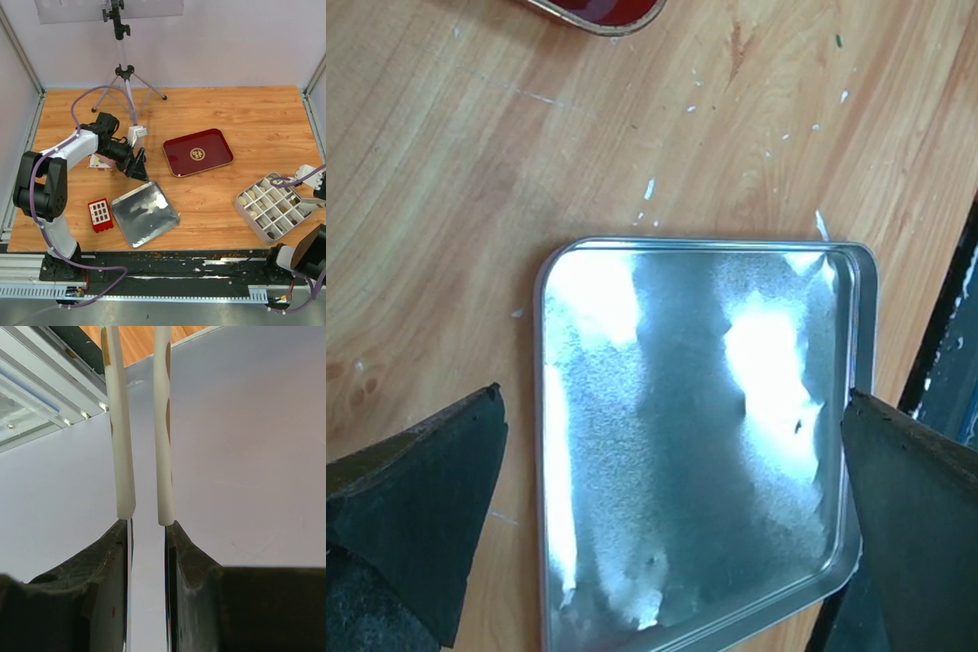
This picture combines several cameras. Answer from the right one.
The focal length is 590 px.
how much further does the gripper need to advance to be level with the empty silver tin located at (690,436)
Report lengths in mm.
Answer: about 45mm
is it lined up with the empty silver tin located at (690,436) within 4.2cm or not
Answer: no
